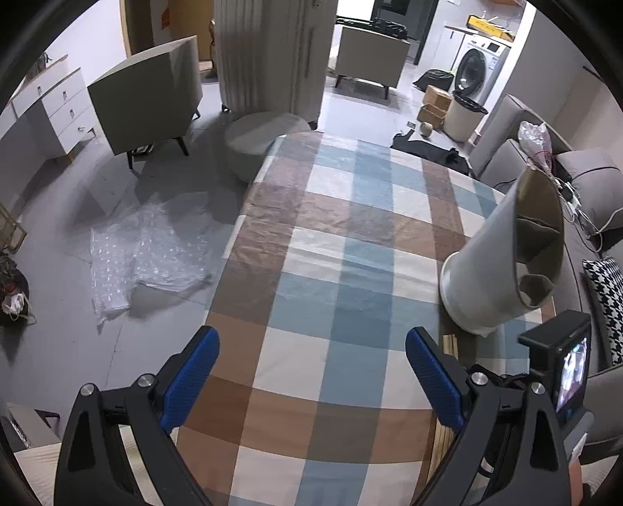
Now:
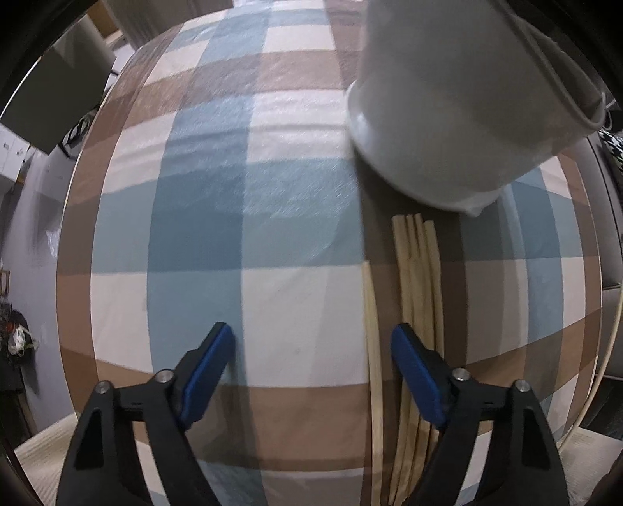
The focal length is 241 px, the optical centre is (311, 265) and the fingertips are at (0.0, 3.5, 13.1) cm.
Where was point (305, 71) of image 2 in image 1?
[419, 240]
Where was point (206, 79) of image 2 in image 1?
[361, 219]
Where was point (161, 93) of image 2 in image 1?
[325, 210]
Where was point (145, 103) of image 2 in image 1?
[312, 211]
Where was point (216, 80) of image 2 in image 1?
[368, 223]
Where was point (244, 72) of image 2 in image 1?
[386, 226]
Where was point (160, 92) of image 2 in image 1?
[324, 207]
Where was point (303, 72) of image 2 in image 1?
[418, 241]
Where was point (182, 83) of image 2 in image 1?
[343, 212]
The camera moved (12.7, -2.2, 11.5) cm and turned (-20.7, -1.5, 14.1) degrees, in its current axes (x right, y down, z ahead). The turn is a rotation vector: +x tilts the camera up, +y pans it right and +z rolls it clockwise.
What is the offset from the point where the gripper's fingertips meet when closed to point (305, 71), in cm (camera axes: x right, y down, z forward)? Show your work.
In image 1: (419, 240)
Lens distortion: too large to triangulate
Depth ~ 13.7 cm
Right of the camera ~ -0.4 cm
Down from the camera ~ -14.6 cm
Offset = (right, down, depth) - fingertips = (-0.4, -14.6, 13.7) - (0.0, 3.5, 13.1) = (-0.4, -18.1, 0.6) cm
Between the fingers? no
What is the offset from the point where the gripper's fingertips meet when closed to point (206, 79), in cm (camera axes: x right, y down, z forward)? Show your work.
In image 1: (361, 219)
Lens distortion: too large to triangulate
Depth ~ 13.7 cm
Right of the camera ~ -8.4 cm
Down from the camera ~ -15.0 cm
Offset = (right, down, depth) - fingertips = (-8.4, -15.0, 13.7) - (0.0, 3.5, 13.1) = (-8.4, -18.5, 0.6) cm
Between the fingers? no
